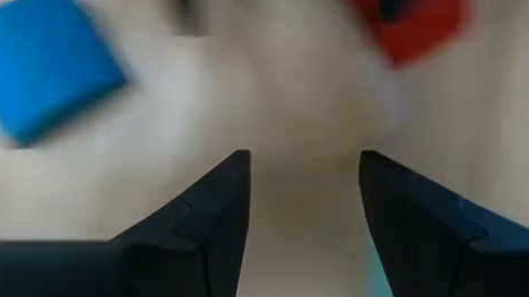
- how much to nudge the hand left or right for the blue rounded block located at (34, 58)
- 2.7 inches to the left.
